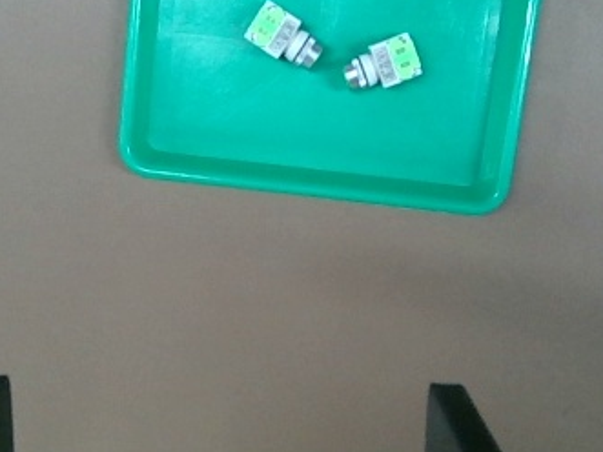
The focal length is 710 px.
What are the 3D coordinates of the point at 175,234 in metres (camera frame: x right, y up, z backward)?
(-0.115, -0.007, -0.643)

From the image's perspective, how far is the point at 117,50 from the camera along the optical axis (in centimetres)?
60.0

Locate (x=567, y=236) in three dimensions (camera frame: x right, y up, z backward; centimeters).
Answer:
(23.9, -0.8, -65.2)

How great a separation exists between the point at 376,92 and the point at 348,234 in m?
0.130

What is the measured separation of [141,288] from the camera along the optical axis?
656 mm

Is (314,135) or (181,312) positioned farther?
(181,312)

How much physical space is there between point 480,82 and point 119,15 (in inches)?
12.57

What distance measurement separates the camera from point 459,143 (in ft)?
2.054

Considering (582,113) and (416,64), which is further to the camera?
(582,113)

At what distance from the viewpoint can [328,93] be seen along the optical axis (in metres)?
0.614

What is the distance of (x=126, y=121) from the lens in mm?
597

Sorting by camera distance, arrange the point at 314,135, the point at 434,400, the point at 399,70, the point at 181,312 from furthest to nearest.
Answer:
the point at 181,312, the point at 314,135, the point at 399,70, the point at 434,400

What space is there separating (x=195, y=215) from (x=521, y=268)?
30.0 centimetres

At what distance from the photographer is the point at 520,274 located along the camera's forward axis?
660mm

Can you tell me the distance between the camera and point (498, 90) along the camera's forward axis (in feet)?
1.994

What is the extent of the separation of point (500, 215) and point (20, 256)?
1.440ft

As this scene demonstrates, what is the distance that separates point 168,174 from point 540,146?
327mm

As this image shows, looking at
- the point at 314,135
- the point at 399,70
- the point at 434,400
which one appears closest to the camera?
the point at 434,400

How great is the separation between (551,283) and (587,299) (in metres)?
0.038

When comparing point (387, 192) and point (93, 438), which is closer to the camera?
point (387, 192)

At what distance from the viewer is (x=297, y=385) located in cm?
68.3

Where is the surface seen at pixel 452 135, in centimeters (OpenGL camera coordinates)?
(13.2, 8.0, -62.4)

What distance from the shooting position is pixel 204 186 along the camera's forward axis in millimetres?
633
